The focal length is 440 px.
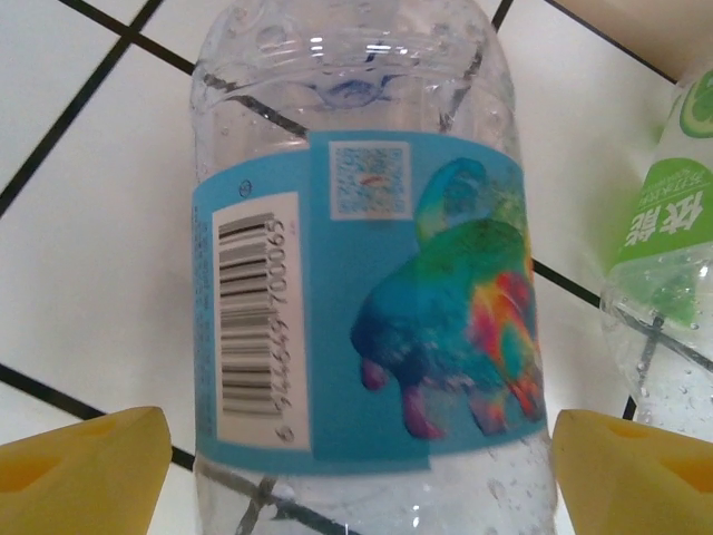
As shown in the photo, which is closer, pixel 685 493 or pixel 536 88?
pixel 685 493

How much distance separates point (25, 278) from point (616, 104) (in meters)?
0.205

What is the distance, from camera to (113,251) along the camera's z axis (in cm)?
12.3

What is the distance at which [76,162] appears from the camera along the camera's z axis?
12.5 centimetres

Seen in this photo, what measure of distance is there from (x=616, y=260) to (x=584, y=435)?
84 mm

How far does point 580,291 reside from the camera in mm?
150

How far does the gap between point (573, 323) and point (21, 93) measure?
18.4 cm

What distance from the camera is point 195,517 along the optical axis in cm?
11.6

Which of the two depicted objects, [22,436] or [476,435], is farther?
[22,436]

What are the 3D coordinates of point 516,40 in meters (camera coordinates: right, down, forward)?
(0.060, -0.084, 0.161)

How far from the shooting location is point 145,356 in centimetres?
12.0

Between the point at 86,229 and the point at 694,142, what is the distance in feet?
0.596

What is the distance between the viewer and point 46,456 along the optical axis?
2.82 inches

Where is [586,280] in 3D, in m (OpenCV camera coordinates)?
(0.080, 0.004, 0.151)

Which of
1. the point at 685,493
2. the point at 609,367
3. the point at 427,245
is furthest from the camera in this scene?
the point at 609,367

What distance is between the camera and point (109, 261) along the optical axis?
122mm

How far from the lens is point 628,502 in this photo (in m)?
0.069

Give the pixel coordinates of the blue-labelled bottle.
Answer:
(368,301)
